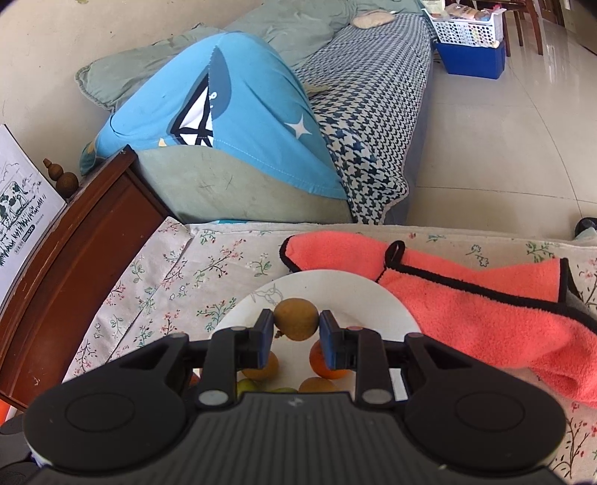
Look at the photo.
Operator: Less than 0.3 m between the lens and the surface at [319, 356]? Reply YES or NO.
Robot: YES
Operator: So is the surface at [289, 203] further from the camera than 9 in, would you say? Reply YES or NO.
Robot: YES
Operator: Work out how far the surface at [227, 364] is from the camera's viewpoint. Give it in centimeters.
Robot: 7.1 cm
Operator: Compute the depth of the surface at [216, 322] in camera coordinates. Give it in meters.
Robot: 0.284 m
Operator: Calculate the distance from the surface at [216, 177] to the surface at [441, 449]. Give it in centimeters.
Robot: 35.7 cm
